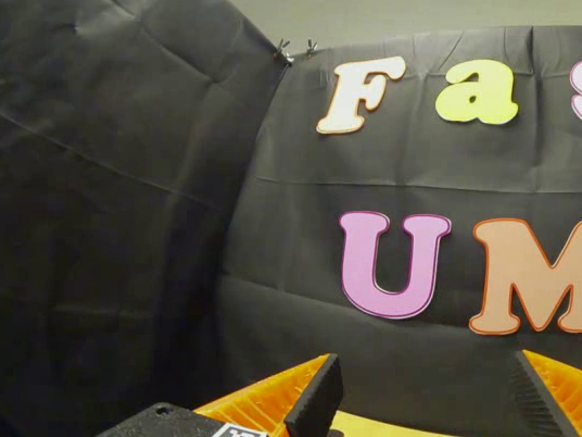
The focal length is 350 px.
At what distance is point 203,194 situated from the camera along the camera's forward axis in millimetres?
1039

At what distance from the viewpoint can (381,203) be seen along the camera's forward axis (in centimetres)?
83.6

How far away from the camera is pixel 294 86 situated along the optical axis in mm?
1196

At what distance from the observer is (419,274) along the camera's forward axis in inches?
28.39

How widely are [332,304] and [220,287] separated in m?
0.399

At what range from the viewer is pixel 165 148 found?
2.970ft

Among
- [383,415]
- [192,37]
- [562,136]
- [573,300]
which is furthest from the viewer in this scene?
[192,37]

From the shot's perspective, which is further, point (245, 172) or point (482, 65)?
point (245, 172)

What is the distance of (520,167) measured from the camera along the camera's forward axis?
63.2cm

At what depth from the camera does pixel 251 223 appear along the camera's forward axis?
3.525 feet

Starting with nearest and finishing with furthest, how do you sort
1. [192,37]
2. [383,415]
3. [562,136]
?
1. [562,136]
2. [383,415]
3. [192,37]

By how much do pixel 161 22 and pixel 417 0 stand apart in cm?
178.0

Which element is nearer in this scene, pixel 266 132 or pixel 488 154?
pixel 488 154

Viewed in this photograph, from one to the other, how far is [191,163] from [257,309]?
19.60 inches

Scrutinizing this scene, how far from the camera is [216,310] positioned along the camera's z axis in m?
1.049

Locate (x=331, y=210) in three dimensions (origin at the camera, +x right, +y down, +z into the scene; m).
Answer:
(0.109, -0.025, 0.921)

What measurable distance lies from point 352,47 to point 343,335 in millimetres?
1066

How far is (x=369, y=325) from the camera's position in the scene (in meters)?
0.759

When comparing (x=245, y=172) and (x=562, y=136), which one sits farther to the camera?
(x=245, y=172)

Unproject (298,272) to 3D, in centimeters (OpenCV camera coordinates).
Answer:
(1.3, 16.1, 92.0)

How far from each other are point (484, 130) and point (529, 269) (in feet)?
1.319

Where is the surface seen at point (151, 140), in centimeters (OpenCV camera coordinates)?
(-39.4, -21.3, 86.1)

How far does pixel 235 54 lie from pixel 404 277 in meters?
0.947
